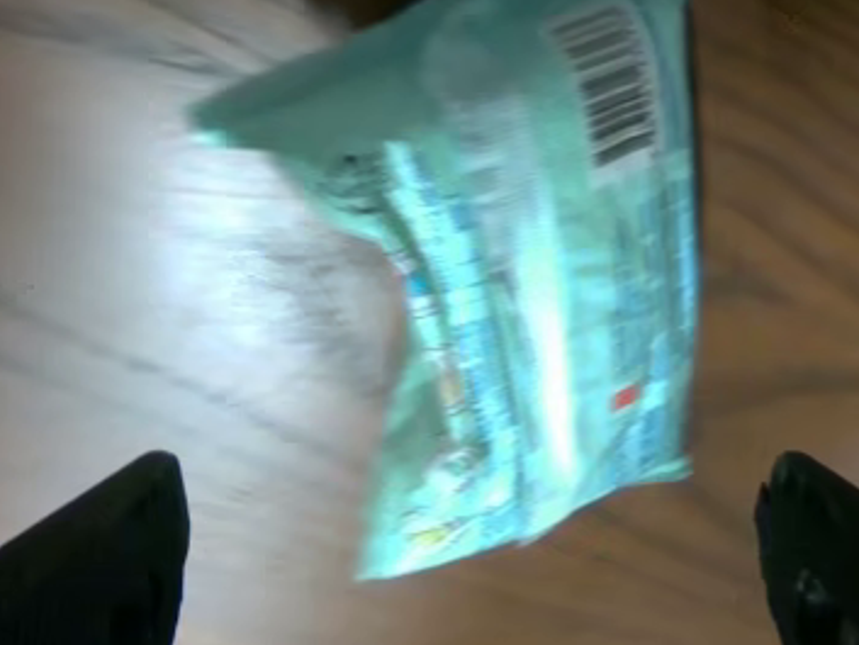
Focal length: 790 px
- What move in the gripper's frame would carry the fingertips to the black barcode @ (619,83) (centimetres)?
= 2.2 to the right / 4.1 up / 3.7 forward
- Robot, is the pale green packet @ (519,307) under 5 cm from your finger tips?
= Yes
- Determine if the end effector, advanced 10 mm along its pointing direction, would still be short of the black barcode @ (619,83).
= Yes
